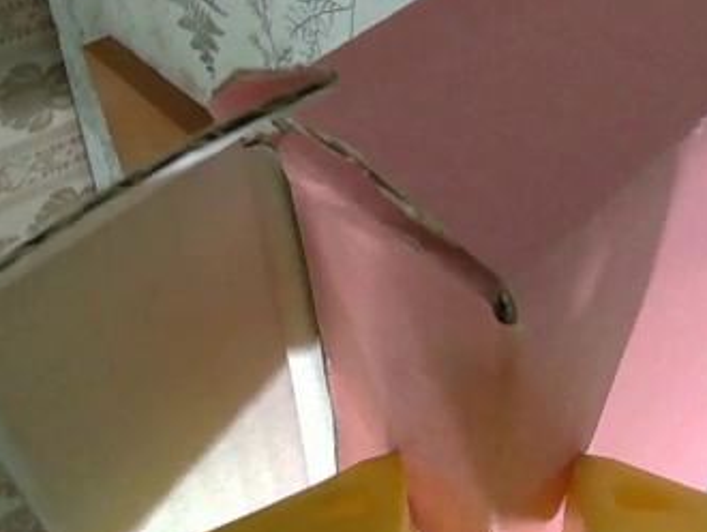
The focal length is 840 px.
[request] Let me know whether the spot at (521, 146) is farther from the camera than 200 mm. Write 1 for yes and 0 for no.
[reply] 0
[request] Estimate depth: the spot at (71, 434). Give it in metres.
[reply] 0.079 m
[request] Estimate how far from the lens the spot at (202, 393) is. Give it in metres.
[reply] 0.087 m
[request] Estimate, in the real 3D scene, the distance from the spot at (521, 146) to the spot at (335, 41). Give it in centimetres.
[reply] 25.1 cm
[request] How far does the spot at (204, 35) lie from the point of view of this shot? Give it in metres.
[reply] 0.400 m
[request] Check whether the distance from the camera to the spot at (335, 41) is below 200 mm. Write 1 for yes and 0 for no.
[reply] 0
